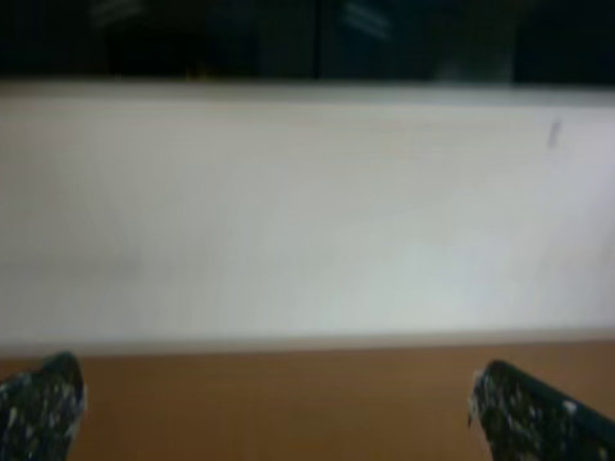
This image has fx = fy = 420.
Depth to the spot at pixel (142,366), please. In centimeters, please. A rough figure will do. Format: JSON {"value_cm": 59}
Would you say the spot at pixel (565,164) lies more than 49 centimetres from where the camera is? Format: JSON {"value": true}
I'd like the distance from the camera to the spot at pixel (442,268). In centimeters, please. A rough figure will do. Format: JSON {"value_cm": 68}
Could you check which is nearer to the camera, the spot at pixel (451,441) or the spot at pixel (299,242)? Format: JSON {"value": "spot at pixel (451,441)"}
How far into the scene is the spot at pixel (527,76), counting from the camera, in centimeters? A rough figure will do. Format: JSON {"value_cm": 69}
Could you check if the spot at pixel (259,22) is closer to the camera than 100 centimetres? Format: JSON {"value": true}
